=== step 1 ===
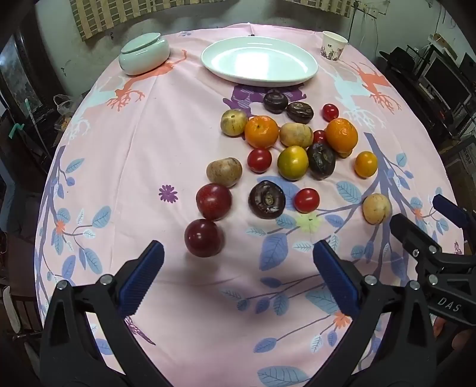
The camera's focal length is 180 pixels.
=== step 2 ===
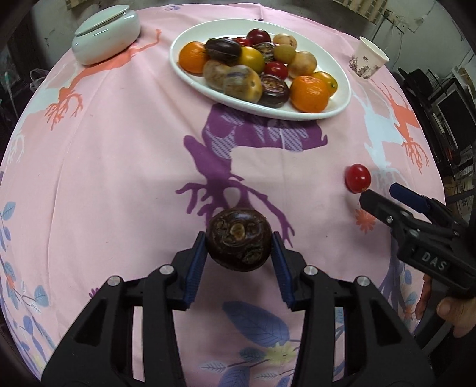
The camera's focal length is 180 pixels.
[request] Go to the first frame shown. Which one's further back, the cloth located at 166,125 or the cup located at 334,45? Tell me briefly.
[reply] Probably the cup.
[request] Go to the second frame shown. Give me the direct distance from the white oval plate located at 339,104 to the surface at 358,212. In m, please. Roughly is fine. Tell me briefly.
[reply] About 0.13 metres.
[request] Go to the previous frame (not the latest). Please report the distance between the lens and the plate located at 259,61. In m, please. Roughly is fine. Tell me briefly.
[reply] Its depth is about 0.35 metres.
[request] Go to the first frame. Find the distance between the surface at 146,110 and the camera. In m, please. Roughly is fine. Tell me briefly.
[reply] It's roughly 0.28 metres from the lens.
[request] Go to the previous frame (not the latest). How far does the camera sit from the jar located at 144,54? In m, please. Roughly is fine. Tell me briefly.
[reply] 0.30 metres from the camera.
